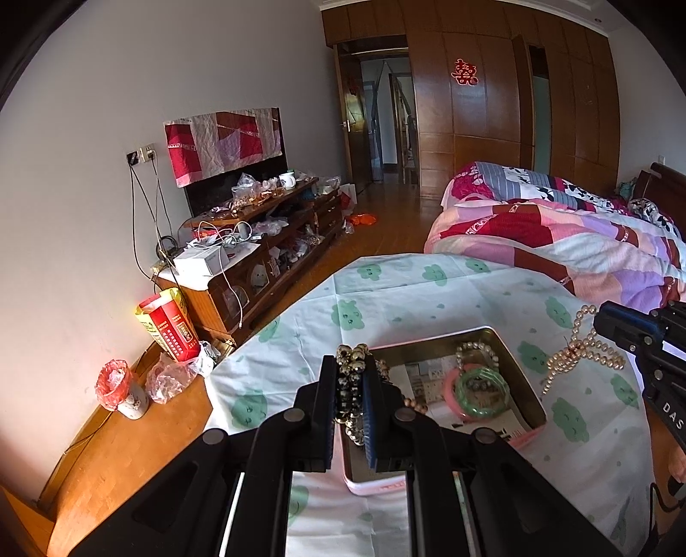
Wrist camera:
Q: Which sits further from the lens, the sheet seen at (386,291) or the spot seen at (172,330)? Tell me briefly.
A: The spot seen at (172,330), I'd say.
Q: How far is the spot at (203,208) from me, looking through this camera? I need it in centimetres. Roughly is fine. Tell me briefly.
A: About 122cm from the camera.
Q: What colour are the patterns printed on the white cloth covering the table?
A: Green
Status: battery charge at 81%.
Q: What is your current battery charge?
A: 81%
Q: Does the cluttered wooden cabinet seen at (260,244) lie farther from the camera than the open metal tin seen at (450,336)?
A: yes
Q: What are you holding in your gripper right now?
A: The gripper is holding a bunch of beaded strands.
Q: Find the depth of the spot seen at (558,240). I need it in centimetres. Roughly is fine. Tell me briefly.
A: 60cm or so.
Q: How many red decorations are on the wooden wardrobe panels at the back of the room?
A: One
